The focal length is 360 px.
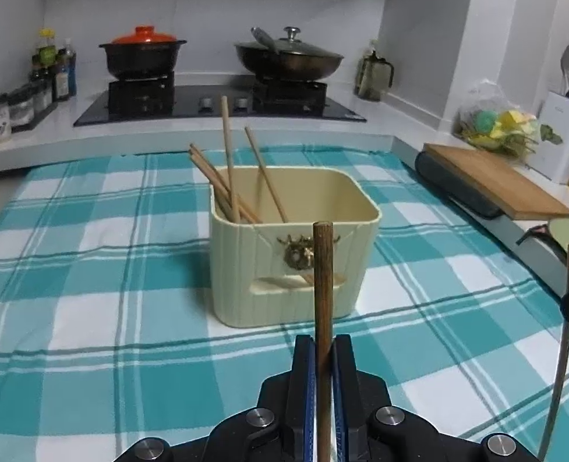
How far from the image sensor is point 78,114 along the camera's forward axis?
2.669 ft

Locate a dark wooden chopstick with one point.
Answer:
[322, 277]

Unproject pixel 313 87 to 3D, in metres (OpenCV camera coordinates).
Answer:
(0.078, -0.422, 0.996)

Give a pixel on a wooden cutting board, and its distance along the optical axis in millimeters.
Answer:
(497, 187), 589 millimeters

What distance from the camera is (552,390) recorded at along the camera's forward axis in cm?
29.6

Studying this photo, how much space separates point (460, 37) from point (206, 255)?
0.932 metres

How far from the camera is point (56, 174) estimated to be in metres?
0.615

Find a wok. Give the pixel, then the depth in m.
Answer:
[290, 59], 0.868 m

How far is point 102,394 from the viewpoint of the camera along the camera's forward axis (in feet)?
0.882

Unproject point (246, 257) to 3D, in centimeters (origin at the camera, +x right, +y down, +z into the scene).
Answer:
(-3.3, 2.3, 31.4)

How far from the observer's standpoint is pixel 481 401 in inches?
11.55

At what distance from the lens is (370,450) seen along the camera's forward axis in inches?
2.57

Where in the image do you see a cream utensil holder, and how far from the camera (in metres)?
[293,265], 0.327 metres

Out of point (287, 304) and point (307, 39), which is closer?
point (287, 304)

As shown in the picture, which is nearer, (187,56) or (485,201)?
(485,201)

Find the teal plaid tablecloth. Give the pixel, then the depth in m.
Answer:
(89,335), 0.322 m

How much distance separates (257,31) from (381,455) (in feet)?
2.519

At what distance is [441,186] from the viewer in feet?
2.267

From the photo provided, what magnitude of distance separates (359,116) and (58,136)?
0.769m

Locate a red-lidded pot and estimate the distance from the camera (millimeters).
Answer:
(142, 53), 798 millimeters

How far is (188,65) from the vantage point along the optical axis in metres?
1.157

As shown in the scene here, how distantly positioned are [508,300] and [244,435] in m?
0.490
